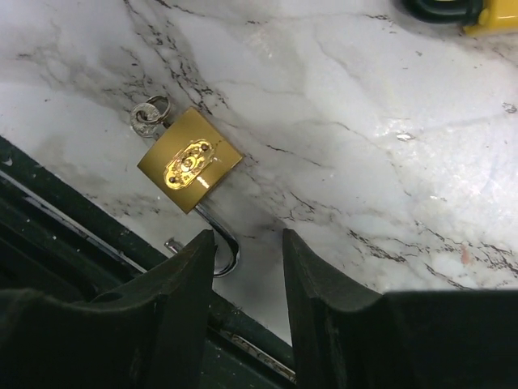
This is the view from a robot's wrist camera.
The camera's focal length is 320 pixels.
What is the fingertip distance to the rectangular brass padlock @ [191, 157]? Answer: 4.5 cm
